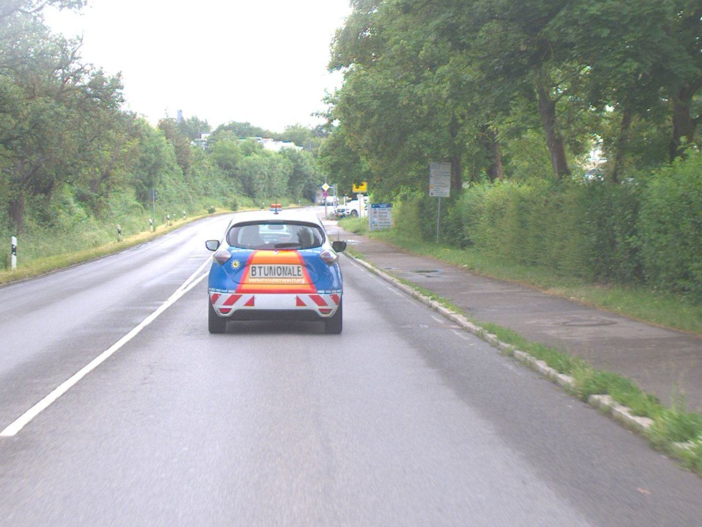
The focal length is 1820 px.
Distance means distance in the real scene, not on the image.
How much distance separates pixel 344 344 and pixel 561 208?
2189cm

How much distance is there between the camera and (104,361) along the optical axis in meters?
18.2

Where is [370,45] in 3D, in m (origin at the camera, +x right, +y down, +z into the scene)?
(0.69, -7.91, 66.30)

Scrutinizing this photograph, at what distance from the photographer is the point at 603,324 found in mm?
22869

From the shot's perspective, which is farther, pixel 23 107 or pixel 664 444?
pixel 23 107

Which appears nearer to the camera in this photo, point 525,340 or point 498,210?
point 525,340

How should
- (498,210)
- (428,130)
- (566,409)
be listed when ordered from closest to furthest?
(566,409)
(498,210)
(428,130)

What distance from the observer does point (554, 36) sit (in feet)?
116

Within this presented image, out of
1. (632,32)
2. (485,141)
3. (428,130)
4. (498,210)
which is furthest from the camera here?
(428,130)

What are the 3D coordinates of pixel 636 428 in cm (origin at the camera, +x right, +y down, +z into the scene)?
(202, 117, 1297)

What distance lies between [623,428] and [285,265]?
9.35 metres

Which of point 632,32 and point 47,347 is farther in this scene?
point 632,32

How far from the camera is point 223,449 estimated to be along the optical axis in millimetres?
11580

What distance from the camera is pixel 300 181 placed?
21.8 meters

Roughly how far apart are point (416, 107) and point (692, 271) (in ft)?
116

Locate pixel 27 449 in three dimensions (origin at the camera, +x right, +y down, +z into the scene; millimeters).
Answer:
(-2027, 1160, 11337)

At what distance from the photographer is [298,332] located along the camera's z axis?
891 inches

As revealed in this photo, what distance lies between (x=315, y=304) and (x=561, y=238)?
21480mm

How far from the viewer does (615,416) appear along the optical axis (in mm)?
13849

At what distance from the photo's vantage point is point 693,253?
27929mm

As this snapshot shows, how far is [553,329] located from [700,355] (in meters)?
4.35

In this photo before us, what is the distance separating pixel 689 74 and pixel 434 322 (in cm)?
962

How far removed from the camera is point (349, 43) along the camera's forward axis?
67.4m
